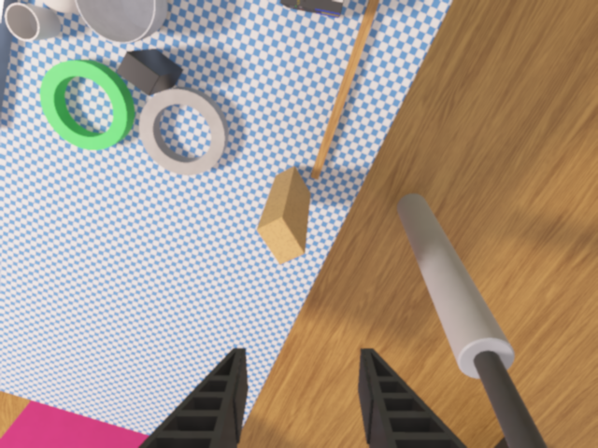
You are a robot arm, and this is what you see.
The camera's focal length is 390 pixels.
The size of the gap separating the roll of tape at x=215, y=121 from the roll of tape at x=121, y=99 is 0.6 in.
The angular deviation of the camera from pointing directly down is 26 degrees.
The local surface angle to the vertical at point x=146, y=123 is 90 degrees.
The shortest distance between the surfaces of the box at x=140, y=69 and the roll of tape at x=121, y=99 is 1.5 in.
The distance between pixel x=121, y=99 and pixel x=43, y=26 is 4.2 in.
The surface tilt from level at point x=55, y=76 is 0 degrees.
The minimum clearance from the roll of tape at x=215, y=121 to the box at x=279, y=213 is 3.0 in.
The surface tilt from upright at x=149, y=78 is 90 degrees.
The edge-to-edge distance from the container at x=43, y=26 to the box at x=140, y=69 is 4.2 in.
